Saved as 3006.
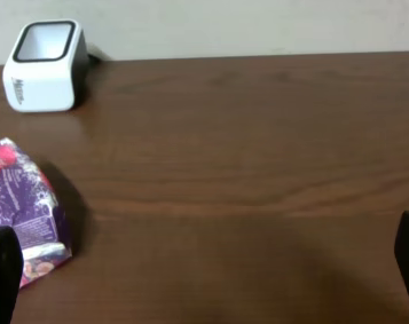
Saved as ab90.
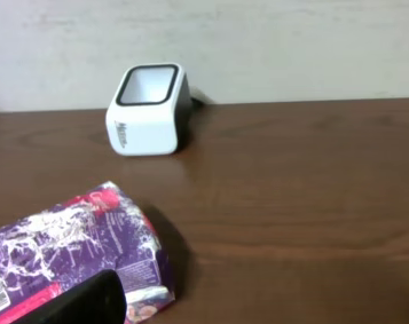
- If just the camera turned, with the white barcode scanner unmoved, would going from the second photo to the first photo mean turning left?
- no
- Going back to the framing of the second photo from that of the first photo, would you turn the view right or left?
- left
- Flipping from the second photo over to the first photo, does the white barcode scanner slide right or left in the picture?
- left
